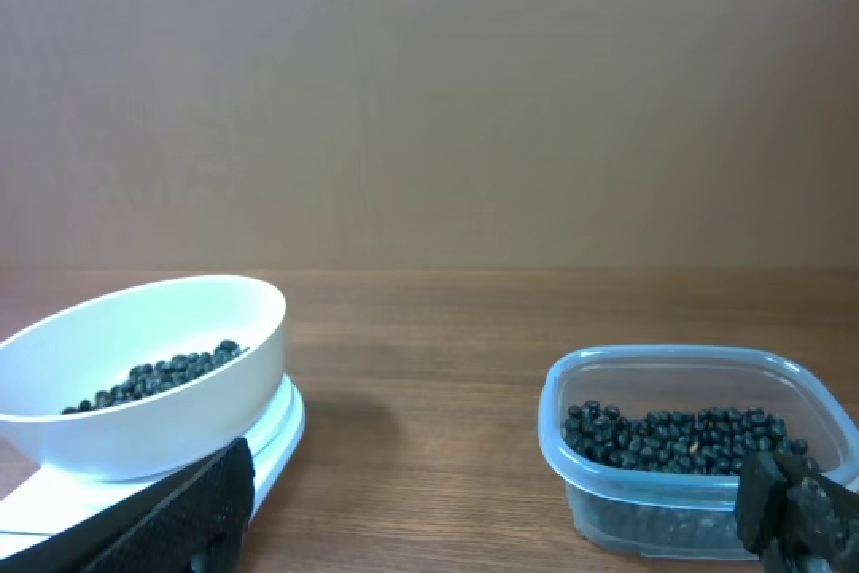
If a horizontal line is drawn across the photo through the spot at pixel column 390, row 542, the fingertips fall above it.
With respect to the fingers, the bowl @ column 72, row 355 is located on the left.
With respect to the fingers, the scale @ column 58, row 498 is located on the left.
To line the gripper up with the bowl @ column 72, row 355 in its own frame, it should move 294 mm left and 116 mm down.
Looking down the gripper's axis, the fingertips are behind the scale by 149 mm.
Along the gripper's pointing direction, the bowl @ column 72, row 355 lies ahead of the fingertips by 221 mm.
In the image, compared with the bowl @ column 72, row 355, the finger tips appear lower.
